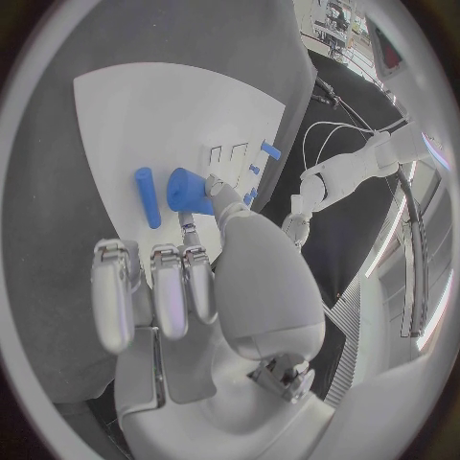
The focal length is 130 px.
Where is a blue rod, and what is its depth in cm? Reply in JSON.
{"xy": [148, 195], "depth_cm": 9.7}
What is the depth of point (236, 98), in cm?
13.5
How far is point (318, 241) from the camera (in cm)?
84.6
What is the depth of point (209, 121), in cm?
12.5
